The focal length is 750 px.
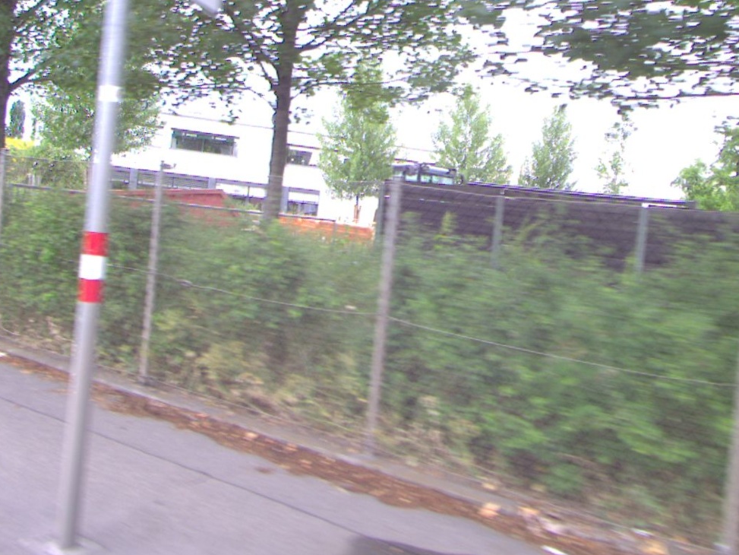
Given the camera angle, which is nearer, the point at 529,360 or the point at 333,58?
the point at 529,360

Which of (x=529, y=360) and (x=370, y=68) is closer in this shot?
(x=529, y=360)

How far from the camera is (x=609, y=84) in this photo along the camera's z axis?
5.08 meters

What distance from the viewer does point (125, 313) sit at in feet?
19.4

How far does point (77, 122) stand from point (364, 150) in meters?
13.5

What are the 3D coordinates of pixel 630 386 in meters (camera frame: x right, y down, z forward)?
(1.43, 0.57, 4.04)

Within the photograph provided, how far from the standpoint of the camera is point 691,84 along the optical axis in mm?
5402

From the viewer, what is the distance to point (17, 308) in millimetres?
6809

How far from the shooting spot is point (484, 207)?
11.7 meters

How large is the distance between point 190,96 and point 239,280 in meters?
3.20

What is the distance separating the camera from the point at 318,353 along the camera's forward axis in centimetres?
593

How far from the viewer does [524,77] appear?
18.9ft

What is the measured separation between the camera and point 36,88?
1160 centimetres

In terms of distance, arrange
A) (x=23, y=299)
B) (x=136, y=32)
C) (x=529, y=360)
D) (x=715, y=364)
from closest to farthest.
1. (x=715, y=364)
2. (x=529, y=360)
3. (x=136, y=32)
4. (x=23, y=299)

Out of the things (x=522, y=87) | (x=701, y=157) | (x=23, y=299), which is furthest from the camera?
(x=701, y=157)

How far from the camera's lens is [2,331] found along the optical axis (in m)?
6.82

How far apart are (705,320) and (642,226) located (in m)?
7.43

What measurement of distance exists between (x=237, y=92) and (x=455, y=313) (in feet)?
15.8

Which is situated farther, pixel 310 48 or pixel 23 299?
pixel 310 48

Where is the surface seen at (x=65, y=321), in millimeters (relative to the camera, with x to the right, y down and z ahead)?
(-2373, 322, 6035)

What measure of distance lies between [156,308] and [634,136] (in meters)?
3.77

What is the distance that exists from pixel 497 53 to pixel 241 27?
7.36 feet

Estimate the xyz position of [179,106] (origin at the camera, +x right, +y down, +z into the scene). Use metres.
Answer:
(-1.97, -1.71, 7.85)
